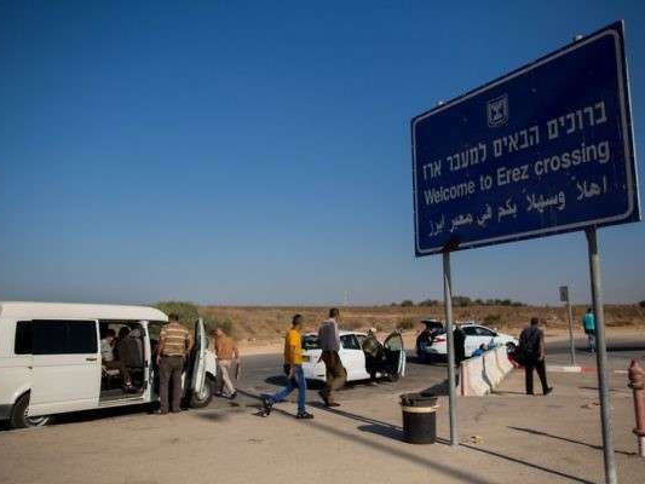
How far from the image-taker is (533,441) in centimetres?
771

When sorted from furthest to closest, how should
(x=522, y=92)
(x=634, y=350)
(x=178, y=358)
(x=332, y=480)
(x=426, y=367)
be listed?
(x=634, y=350) > (x=426, y=367) > (x=178, y=358) > (x=522, y=92) > (x=332, y=480)

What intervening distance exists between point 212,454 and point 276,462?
101 centimetres

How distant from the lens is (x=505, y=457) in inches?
271

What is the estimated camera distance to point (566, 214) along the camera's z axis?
6.52 m

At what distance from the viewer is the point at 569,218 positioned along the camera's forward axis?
648 cm

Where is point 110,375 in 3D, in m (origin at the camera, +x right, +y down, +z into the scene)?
(-4.42, 2.79, 11.63)

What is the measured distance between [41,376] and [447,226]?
273 inches

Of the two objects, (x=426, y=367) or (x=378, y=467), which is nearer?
(x=378, y=467)

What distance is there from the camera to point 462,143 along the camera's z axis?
26.8 feet

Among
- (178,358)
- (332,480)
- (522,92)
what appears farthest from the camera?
(178,358)

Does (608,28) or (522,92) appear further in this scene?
(522,92)

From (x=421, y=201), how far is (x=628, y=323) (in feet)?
194

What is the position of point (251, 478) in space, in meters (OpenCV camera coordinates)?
(-0.80, 2.65, 6.27)

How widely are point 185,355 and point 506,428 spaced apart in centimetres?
578

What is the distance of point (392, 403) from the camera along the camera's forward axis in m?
11.2

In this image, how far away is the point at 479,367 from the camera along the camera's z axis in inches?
533

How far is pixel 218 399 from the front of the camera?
12764 mm

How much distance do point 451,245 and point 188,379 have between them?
6.21 meters

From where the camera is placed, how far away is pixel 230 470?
261 inches

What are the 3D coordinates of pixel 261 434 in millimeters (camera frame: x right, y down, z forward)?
(-923, 2941, 8519)

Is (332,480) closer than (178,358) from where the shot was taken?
Yes

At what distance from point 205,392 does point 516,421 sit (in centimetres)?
611
